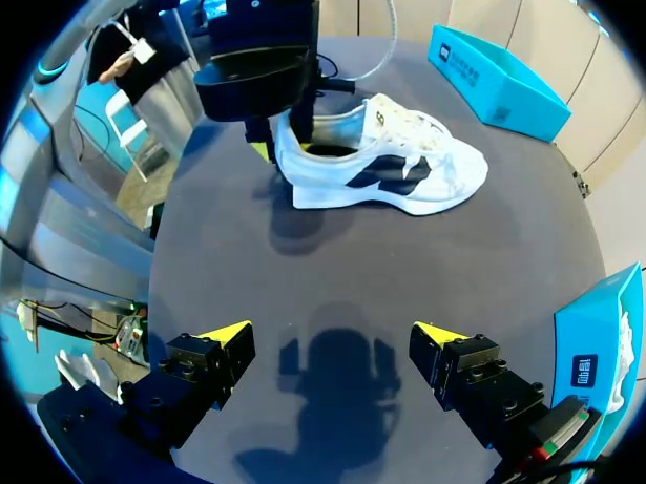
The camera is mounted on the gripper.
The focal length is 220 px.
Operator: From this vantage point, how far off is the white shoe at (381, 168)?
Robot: ~21.9 centimetres
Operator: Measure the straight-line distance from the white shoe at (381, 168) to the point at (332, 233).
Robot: ~10.0 centimetres
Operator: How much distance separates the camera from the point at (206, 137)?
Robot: ~37.5 centimetres
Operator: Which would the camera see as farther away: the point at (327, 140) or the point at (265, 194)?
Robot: The point at (265, 194)
